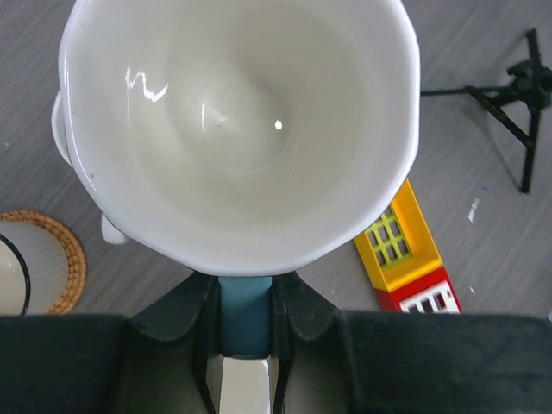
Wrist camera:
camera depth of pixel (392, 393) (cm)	3.0
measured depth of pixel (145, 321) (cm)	7.3
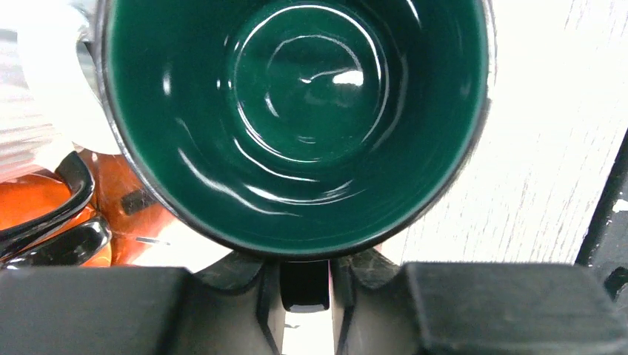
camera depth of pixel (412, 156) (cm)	10.1
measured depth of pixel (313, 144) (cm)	13.4
